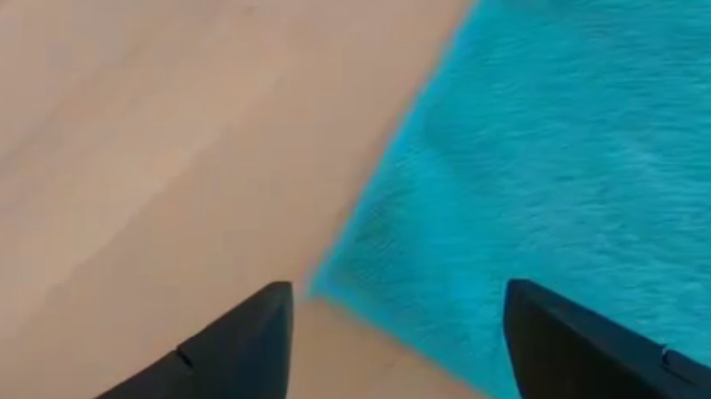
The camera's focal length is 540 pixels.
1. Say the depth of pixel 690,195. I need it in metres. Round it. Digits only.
0.17
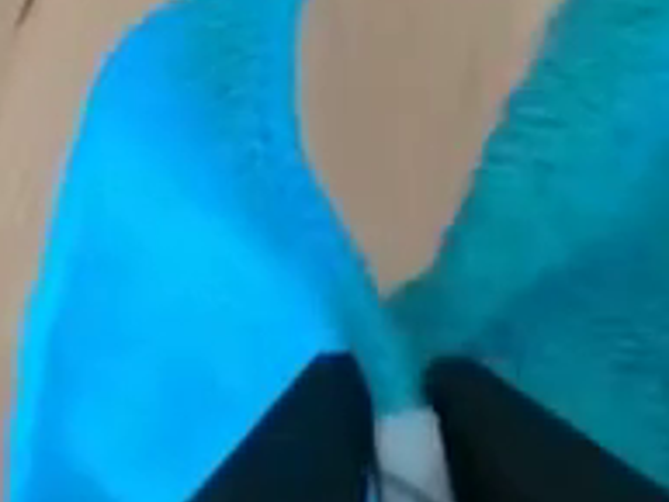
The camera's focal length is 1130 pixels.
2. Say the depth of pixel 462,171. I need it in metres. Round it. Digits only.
0.35
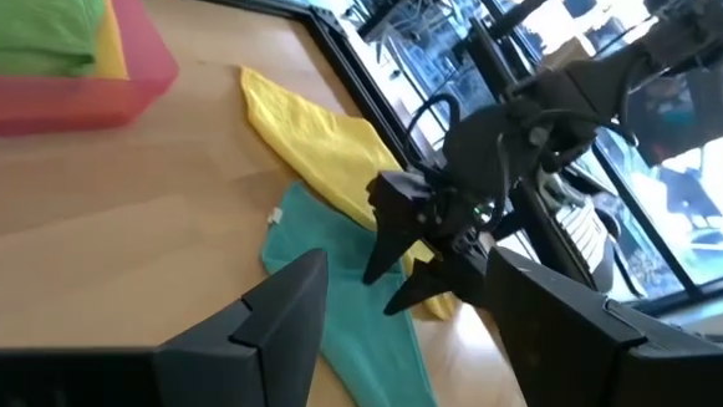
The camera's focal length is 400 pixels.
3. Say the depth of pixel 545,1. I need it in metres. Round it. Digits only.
1.00
